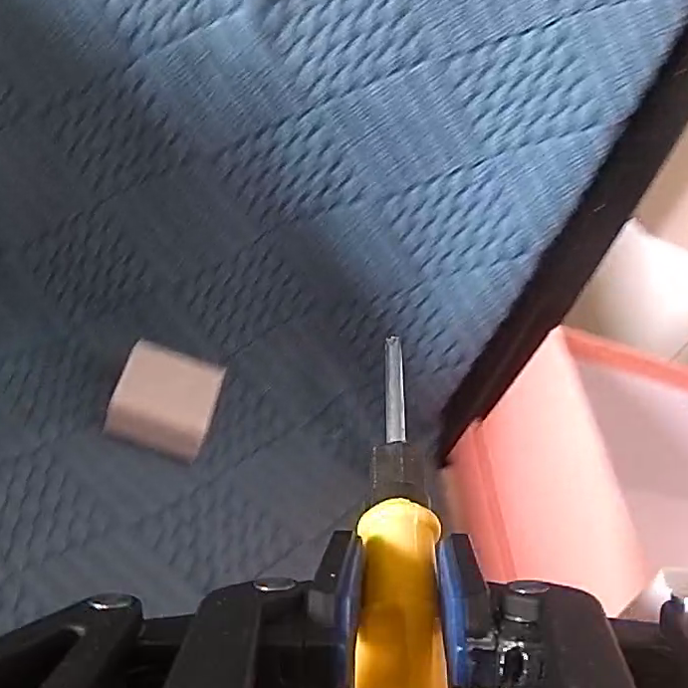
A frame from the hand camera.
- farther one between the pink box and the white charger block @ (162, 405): pink box
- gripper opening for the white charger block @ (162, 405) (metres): 0.053
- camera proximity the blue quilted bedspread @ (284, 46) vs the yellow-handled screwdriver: yellow-handled screwdriver
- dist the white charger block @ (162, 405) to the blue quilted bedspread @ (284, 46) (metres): 0.187
